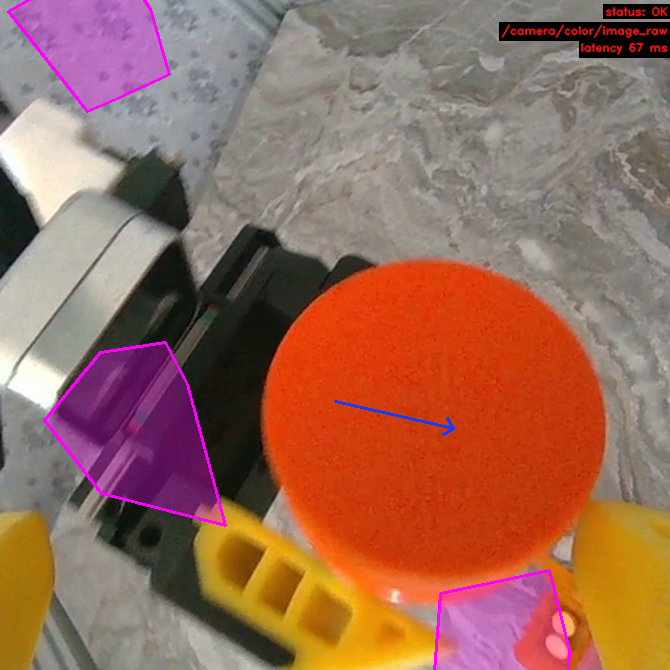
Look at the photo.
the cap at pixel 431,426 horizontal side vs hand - Right
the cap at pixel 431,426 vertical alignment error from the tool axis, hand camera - Up: 1.8 cm
